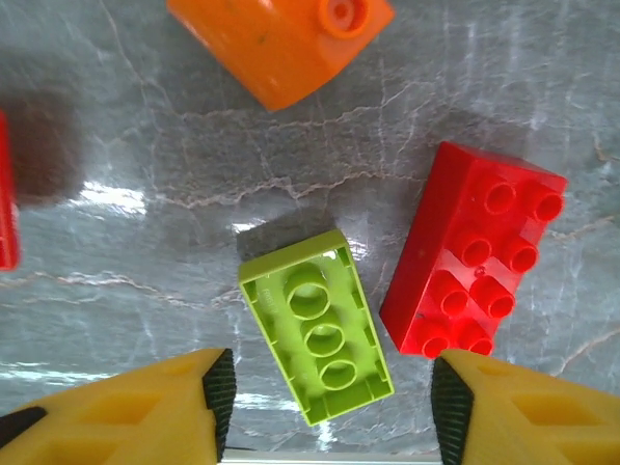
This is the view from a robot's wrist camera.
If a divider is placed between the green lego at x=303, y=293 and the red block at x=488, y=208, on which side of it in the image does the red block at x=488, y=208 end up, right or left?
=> right
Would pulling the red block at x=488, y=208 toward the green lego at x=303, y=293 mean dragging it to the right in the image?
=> no
